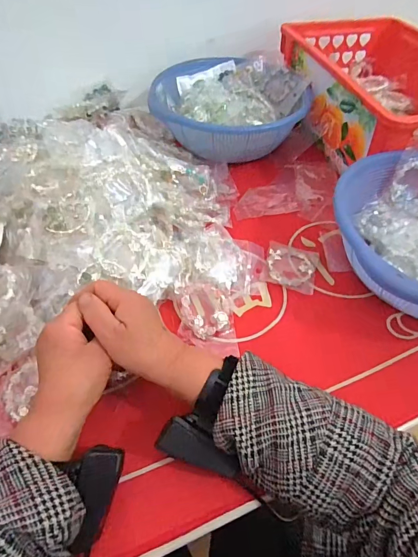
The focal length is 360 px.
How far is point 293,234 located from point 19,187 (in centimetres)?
36.2

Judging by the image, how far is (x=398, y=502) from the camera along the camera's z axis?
0.26 m

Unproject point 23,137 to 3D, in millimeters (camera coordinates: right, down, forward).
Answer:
(-278, -212, 543)

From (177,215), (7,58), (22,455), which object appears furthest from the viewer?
(7,58)

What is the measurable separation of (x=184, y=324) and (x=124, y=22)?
68.7cm

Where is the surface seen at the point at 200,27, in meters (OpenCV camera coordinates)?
(-0.018, -0.541, 0.779)

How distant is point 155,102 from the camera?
56.2 cm

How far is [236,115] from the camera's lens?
557mm

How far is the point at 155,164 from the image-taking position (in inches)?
20.48

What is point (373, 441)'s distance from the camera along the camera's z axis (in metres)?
0.28

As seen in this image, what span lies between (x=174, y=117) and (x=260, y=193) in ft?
0.56

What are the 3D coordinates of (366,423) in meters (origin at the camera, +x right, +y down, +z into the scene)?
(0.128, 0.118, 0.294)

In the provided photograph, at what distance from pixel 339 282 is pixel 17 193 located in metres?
0.41

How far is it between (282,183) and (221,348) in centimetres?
31.3

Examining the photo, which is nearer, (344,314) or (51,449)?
(51,449)

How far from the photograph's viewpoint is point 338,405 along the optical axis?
30.4 cm

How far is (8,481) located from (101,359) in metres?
0.10

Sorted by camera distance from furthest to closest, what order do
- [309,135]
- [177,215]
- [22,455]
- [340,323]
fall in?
1. [309,135]
2. [177,215]
3. [340,323]
4. [22,455]

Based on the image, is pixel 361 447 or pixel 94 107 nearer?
pixel 361 447

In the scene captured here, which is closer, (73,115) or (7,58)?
(73,115)

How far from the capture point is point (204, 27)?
78.0cm

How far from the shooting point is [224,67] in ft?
2.17

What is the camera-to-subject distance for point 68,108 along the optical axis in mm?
623
